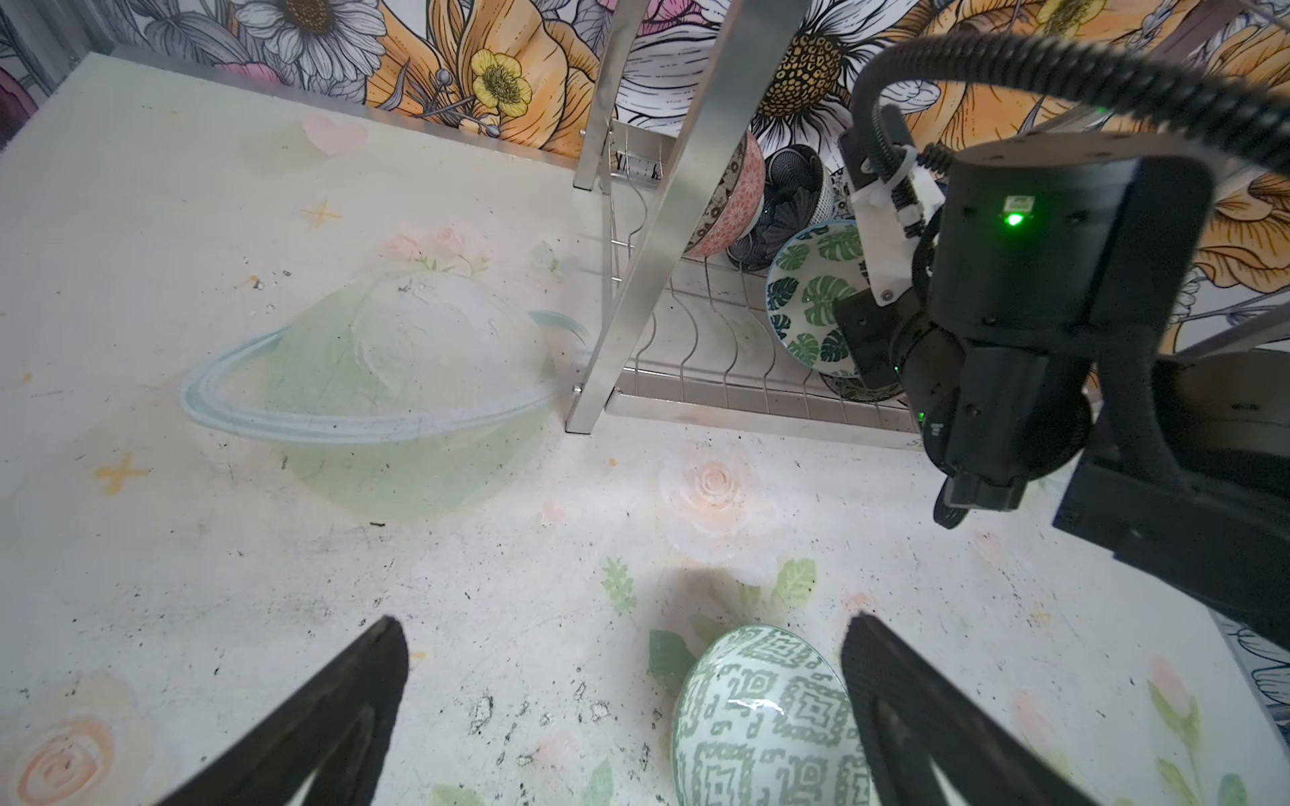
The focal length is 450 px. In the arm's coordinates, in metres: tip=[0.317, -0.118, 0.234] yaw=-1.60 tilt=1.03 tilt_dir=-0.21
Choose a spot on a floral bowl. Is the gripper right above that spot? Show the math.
Floral bowl: at (763, 729)
Where the gripper would land: (520, 671)
Gap right in the picture ≈ 0.156 m
Gap up in the picture ≈ -0.031 m
Picture right, in the arm's axes = (cos(yaw), sin(yaw)) = (cos(-1.60), sin(-1.60)) = (-0.029, -1.000)
Picture up, in the arm's axes = (-sin(yaw), cos(yaw)) = (1.000, -0.029)
Move = gap right × picture right + gap up × picture up = 0.156 × (-0.029, -1.000) + (-0.031) × (1.000, -0.029) = (-0.036, -0.155) m
Goal = tip + move = (0.317, -0.118) + (-0.036, -0.155) = (0.281, -0.273) m
Distance to move = √((-0.036)² + (-0.155)²) = 0.159 m
Lined up (within 0.02 m)? 0.159 ≥ 0.02, so no
